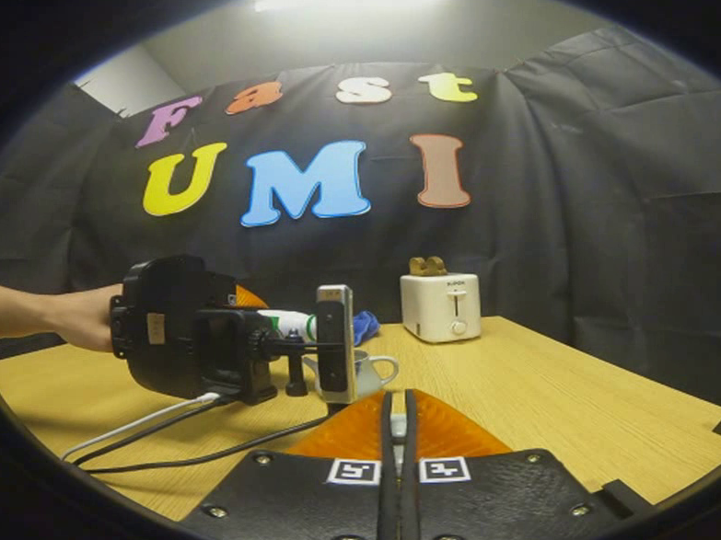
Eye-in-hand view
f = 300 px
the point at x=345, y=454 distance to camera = 7.7 cm.
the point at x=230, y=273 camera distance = 78.0 cm.
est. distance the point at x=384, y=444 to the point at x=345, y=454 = 1.4 cm.
